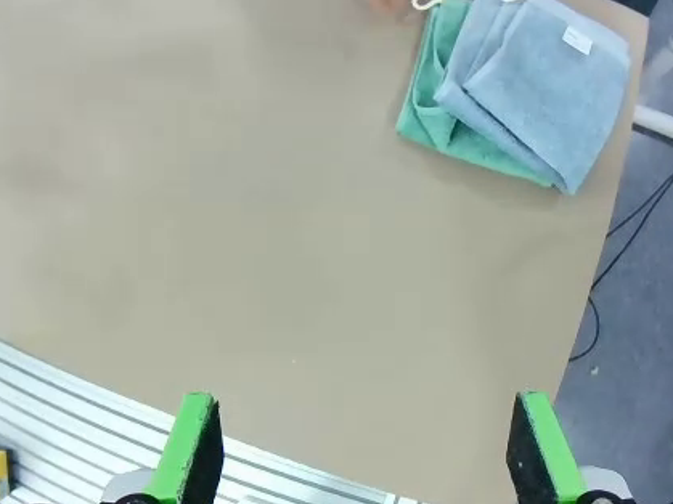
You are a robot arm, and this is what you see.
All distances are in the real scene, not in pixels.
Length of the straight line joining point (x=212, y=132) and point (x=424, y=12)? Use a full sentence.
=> The estimated distance from point (x=424, y=12) to point (x=212, y=132) is 26.8 centimeters.
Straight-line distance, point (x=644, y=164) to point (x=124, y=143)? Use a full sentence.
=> A string stretched from point (x=644, y=164) to point (x=124, y=143) would measure 136.0 centimeters.
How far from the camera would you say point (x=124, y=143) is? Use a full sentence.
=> Looking through the camera, point (x=124, y=143) is about 62.4 centimeters away.
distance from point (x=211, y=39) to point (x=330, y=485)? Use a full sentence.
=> Between point (x=211, y=39) and point (x=330, y=485), the distance is 56.9 centimeters.
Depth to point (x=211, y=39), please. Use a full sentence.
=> In camera coordinates, point (x=211, y=39) has a depth of 62.2 centimeters.
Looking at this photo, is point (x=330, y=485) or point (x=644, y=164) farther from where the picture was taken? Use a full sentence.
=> Given point (x=330, y=485) and point (x=644, y=164), the farther one from the lens is point (x=644, y=164).
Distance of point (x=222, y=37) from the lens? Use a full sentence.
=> Looking through the camera, point (x=222, y=37) is about 62.1 centimeters away.
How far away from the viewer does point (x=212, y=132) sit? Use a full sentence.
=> The camera depth at point (x=212, y=132) is 61.4 centimeters.
